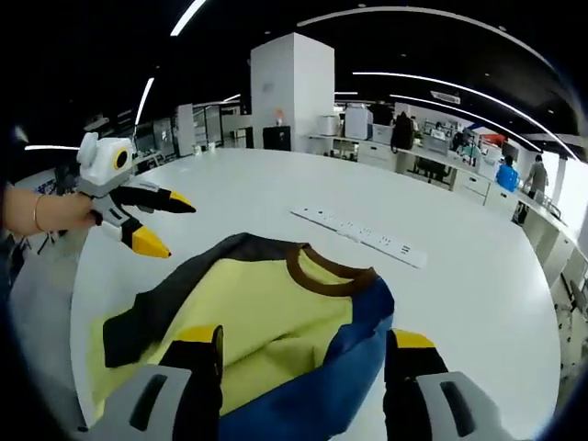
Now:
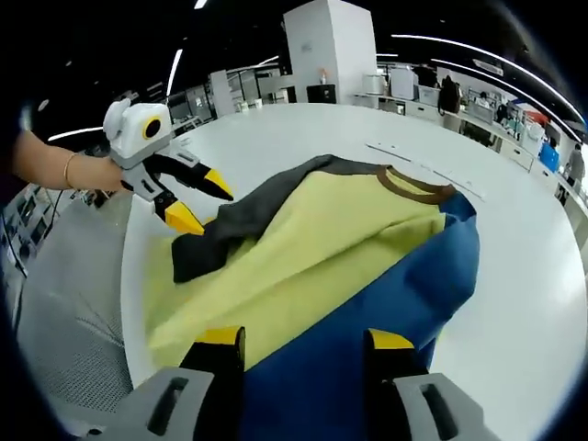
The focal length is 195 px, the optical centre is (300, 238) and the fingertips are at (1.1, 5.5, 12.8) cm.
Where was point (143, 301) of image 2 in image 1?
[89, 375]
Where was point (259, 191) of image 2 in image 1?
[170, 280]
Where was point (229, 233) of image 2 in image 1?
[140, 330]
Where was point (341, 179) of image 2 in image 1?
[246, 268]
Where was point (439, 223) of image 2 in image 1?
[320, 352]
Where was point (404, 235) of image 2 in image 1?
[285, 357]
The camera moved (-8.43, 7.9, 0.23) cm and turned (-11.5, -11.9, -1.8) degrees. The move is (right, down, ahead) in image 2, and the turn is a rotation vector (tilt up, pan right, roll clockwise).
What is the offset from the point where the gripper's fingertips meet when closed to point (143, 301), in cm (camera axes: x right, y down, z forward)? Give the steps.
In image 1: (89, 375)
Lens distortion: too large to triangulate
Depth ≈ 17.6 cm
Right of the camera ≈ -19.7 cm
Down from the camera ≈ 7.9 cm
Offset = (right, down, depth) - fingertips = (-19.7, 7.9, 17.6) - (1.1, 5.5, 12.8) = (-20.8, 2.4, 4.8) cm
Would the fingertips close on that exact spot? no
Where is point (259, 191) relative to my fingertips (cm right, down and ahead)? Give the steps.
In image 1: (170, 280)
Lens distortion: too large to triangulate
Depth ≈ 28.7 cm
Right of the camera ≈ -6.3 cm
Down from the camera ≈ -7.2 cm
Offset = (right, down, depth) - fingertips = (-6.3, -7.2, 28.7) - (1.1, 5.5, 12.8) = (-7.4, -12.7, 15.9) cm
Would the fingertips close on that exact spot? no
